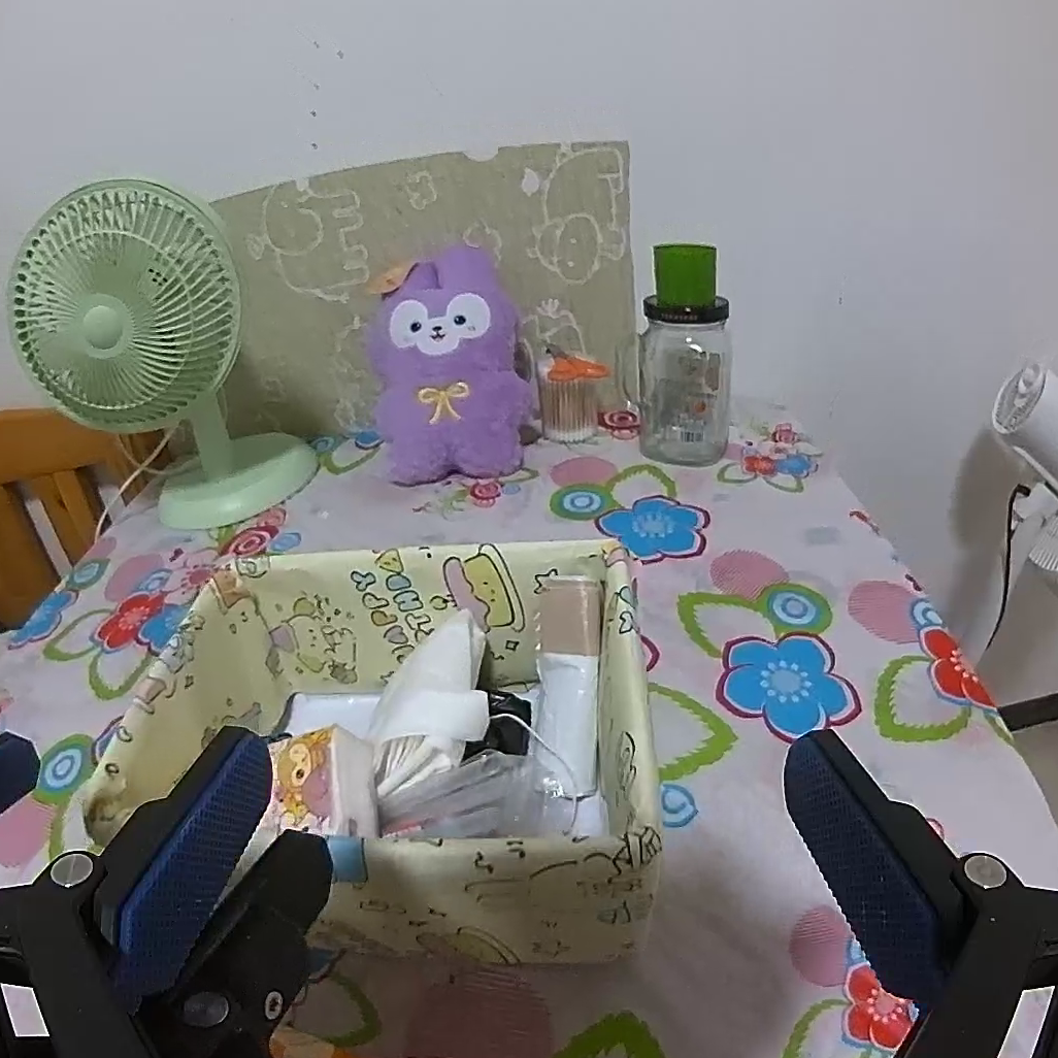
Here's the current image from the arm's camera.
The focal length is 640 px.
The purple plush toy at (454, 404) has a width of 12 cm.
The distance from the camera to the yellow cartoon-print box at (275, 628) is 30 cm.
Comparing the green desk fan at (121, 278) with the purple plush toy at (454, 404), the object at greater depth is the purple plush toy.
